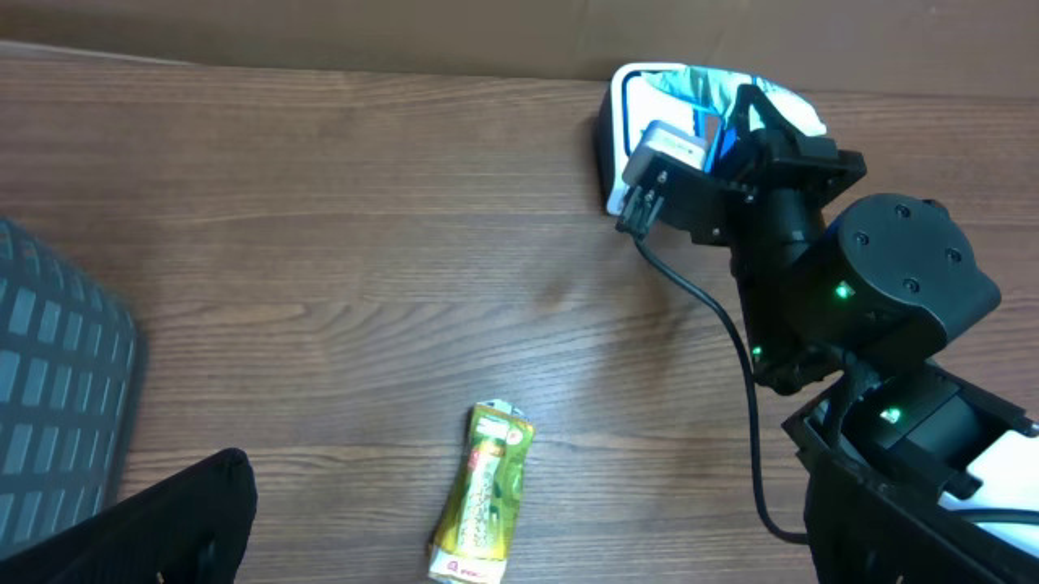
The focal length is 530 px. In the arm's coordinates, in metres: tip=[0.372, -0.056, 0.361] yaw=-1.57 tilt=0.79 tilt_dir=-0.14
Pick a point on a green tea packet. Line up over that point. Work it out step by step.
Green tea packet: at (478, 521)
Spot straight below the gripper: (461, 473)
Error right in the image ≈ 0.013 m
Error up in the image ≈ -0.034 m
Image right, in the arm's axes = (cos(yaw), sin(yaw)) = (cos(-1.57), sin(-1.57)) = (0.001, -1.000)
Image up, in the arm's axes = (-sin(yaw), cos(yaw)) = (1.000, 0.001)
Move = error right * image right + error up * image up = 0.013 * (0.001, -1.000) + (-0.034) * (1.000, 0.001) = (-0.034, -0.013) m
New position = tip + move = (0.372, -0.056) + (-0.034, -0.013) = (0.338, -0.069) m
Length of the move = sqrt((-0.034)^2 + (-0.013)^2) = 0.036 m
Lined up to begin with (within 0.02 m)? 0.036 >= 0.02, so no
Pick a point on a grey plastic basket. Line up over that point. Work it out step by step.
Grey plastic basket: at (70, 338)
Spot straight below the gripper: (461, 473)
Error right in the image ≈ -0.252 m
Error up in the image ≈ 0.078 m
Image right, in the arm's axes = (cos(yaw), sin(yaw)) = (cos(-1.57), sin(-1.57)) = (0.001, -1.000)
Image up, in the arm's axes = (-sin(yaw), cos(yaw)) = (1.000, 0.001)
Move = error right * image right + error up * image up = -0.252 * (0.001, -1.000) + 0.078 * (1.000, 0.001) = (0.078, 0.252) m
New position = tip + move = (0.372, -0.056) + (0.078, 0.252) = (0.450, 0.196) m
Length of the move = sqrt(0.078^2 + 0.252^2) = 0.264 m
Lined up to begin with (within 0.02 m)? 0.264 >= 0.02, so no
